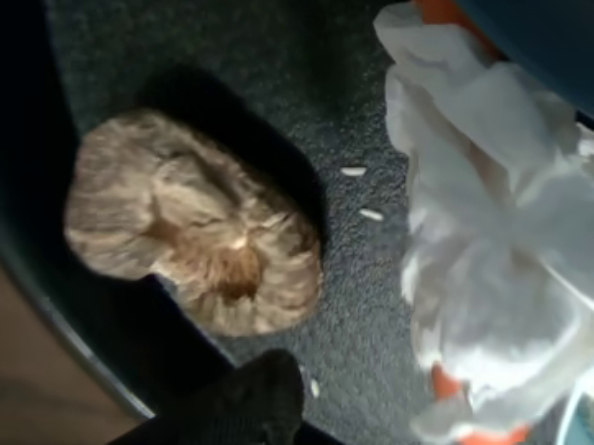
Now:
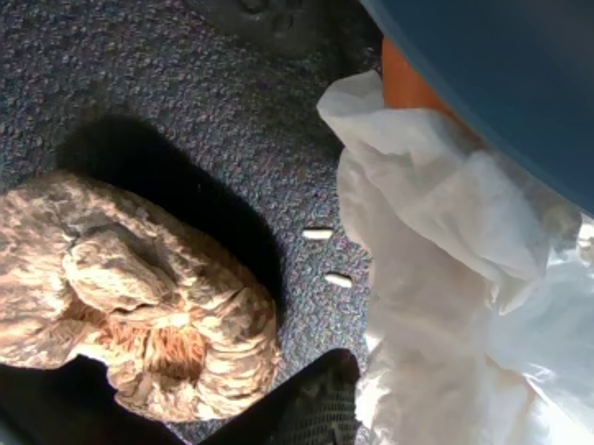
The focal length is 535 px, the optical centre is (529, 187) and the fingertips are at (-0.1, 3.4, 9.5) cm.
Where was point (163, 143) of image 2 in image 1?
[226, 91]
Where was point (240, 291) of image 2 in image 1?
[291, 214]
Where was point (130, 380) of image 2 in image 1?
[195, 298]
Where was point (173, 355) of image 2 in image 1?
[231, 277]
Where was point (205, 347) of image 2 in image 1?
[262, 264]
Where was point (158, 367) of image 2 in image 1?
[219, 287]
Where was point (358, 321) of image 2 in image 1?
[387, 253]
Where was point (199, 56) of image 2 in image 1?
[254, 14]
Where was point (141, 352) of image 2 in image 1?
[205, 273]
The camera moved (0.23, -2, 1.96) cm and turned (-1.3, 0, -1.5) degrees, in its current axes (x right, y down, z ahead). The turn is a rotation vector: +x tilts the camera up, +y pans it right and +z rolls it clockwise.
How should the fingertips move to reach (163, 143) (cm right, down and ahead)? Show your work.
Match in image 1: (226, 91)
Lens distortion: small
Corrected for the turn = (226, 91) rotated by (1.3, 0, 1.5) degrees = (227, 70)
Parallax in y = 70 - 143 = -73 px
Pixels from centre = 70 - 187 = -117 px
Depth = (focal length · move down - pixels from centre · move ahead) / parallax = (535 · (-2) - (-117) · 1.96) / (-73) = (-1070 - (-229.32)) / (-73) = -840.68 / (-73) = 11.5 cm
Right of the camera = (x - centre x) · depth / focal length = (163 - 529) · 11.5 / 535 = -7.9 cm
Down from the camera = (y - centre y) · depth / focal length = (143 - 187) · 11.5 / 535 = -0.9 cm
Offset = (right, down, depth) - fingertips = (-7.9, -0.9, 11.5) - (-0.1, 3.4, 9.5) = (-7.8, -4.3, 2.0) cm
Between the fingers? no
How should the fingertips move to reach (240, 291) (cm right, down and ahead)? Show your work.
Match in image 1: (291, 214)
Lens distortion: small
Corrected for the turn = (291, 214) rotated by (1.3, 0, 1.5) degrees = (291, 196)
Parallax in y = 196 - 291 = -95 px
Pixels from centre = 196 - 187 = 9 px
Depth = (focal length · move down - pixels from centre · move ahead) / parallax = (535 · (-2) - 9 · 1.96) / (-95) = (-1070 - 17.64) / (-95) = -1087.64 / (-95) = 11.4 cm
Right of the camera = (x - centre x) · depth / focal length = (240 - 529) · 11.4 / 535 = -6.2 cm
Down from the camera = (y - centre y) · depth / focal length = (291 - 187) · 11.4 / 535 = 2.2 cm
Offset = (right, down, depth) - fingertips = (-6.2, 2.2, 11.4) - (-0.1, 3.4, 9.5) = (-6.1, -1.2, 1.9) cm
Between the fingers? no
